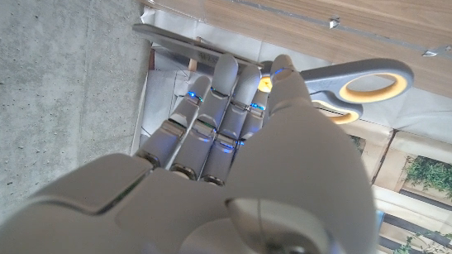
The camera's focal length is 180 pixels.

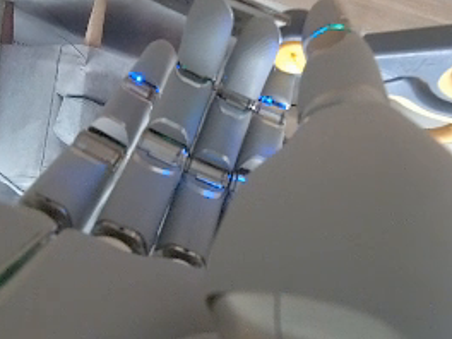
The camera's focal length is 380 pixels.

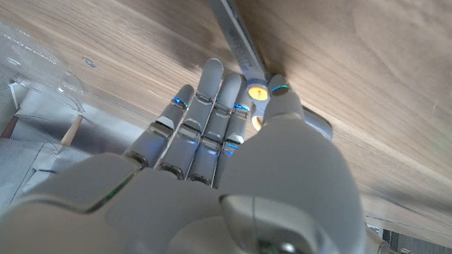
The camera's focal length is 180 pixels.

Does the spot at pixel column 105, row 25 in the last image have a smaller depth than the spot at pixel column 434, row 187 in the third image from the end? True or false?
True
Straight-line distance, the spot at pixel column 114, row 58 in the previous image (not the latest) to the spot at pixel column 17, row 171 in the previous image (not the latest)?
30.0 cm
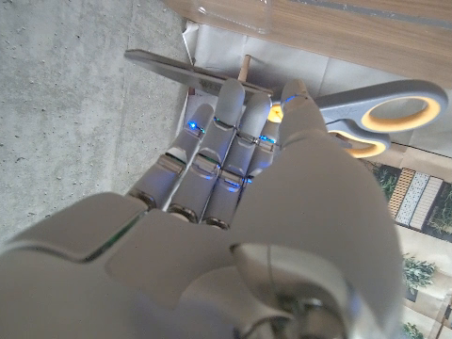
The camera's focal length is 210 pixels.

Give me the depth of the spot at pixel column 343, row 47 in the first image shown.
42.0 cm
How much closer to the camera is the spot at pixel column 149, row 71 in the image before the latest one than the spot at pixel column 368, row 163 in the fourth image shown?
27.4 cm
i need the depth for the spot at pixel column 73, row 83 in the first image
59.8 cm
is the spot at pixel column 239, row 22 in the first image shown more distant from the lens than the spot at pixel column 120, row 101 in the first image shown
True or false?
False
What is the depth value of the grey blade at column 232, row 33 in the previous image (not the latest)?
11.2 cm
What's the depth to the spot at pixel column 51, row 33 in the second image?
72.9 cm
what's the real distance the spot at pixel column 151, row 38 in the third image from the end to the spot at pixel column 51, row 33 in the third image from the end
19.8 cm
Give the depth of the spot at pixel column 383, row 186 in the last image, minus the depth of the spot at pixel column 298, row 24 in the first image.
10.4 cm
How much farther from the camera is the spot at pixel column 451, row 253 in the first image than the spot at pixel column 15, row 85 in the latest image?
9.5 cm
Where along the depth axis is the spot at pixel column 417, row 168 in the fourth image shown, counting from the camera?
45.8 cm
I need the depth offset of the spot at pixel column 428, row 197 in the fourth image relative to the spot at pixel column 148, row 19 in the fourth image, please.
-15.3 cm
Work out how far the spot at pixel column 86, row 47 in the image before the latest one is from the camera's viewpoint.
22.9 cm
